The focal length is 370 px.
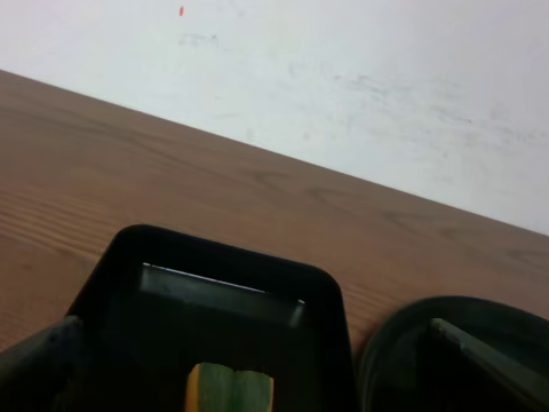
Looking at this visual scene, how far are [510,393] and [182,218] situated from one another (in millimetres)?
365

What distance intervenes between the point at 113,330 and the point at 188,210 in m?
0.178

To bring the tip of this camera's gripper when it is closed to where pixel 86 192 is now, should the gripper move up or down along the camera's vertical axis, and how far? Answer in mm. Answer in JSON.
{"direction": "up", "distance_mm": 48}

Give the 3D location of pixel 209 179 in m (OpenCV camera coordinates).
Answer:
(-0.086, -0.035, 0.485)

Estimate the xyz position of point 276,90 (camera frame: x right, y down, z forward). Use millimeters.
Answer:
(2, -175, 566)

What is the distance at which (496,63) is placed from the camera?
20.69 inches

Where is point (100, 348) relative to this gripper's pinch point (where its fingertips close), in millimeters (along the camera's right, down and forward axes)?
(-114, 64, 152)

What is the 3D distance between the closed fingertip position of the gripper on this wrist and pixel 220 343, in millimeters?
201

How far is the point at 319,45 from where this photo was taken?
531mm

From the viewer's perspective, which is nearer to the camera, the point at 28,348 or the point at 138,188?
the point at 28,348

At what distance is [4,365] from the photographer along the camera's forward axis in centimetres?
6.4

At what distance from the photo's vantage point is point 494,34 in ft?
1.671

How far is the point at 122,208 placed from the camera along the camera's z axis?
1.262ft

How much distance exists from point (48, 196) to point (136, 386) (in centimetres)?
23.1

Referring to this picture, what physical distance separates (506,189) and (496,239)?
9.3cm

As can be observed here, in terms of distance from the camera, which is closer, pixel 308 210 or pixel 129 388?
pixel 129 388

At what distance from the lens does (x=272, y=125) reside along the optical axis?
593 mm

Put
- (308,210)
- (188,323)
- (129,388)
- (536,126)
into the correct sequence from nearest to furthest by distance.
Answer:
(129,388) < (188,323) < (308,210) < (536,126)

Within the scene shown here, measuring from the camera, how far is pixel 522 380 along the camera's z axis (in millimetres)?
65

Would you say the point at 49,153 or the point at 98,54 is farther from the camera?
the point at 98,54

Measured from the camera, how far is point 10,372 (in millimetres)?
64

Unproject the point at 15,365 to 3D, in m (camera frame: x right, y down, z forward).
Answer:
(-0.048, 0.030, 0.066)

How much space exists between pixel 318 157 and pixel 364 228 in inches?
6.63

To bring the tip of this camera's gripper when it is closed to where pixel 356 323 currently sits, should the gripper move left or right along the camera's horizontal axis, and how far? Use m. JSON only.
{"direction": "right", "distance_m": 0.081}

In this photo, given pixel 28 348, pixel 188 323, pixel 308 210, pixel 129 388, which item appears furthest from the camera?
pixel 308 210

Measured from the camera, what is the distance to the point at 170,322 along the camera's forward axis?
0.282 metres

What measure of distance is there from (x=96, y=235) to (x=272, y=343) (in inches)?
7.52
